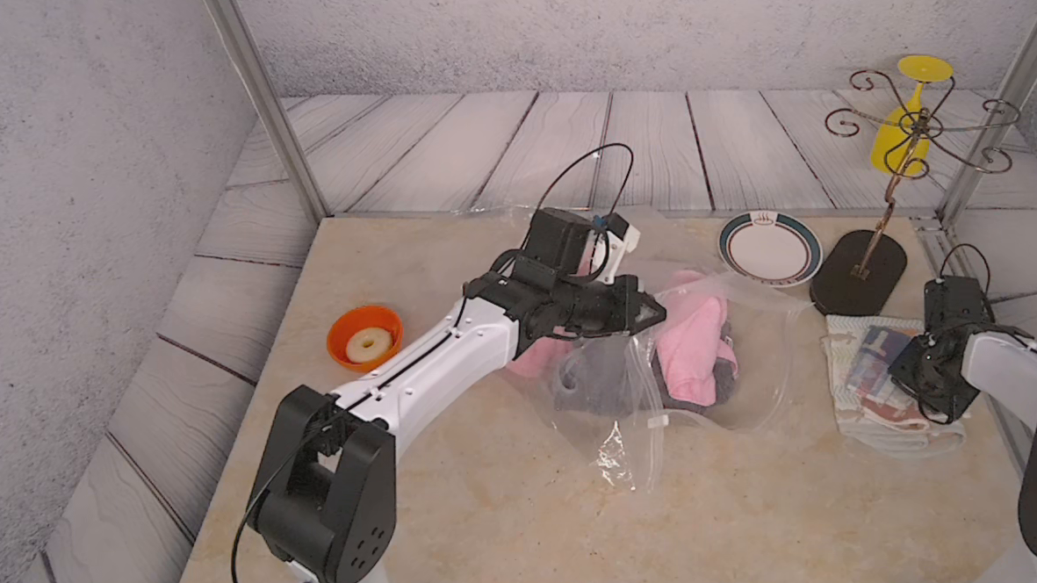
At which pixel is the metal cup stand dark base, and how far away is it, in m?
(871, 264), 1.111 m
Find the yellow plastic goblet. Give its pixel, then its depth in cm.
(903, 142), 89.2 cm
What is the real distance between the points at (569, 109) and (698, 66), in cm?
22.3
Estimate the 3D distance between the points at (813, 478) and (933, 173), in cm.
63.4
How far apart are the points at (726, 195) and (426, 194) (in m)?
0.564
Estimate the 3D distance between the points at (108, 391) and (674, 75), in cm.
85.8
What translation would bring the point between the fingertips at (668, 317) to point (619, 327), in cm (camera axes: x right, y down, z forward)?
-6.4, 0.5, -8.6
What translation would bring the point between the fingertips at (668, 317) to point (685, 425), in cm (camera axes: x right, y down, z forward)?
2.4, 14.1, 2.4
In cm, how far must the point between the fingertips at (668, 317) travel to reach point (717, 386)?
17.2
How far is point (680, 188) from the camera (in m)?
1.230
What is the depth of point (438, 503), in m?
0.892
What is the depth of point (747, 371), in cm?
99.7
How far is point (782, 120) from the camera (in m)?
1.129
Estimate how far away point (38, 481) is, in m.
0.643
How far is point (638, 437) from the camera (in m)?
0.819
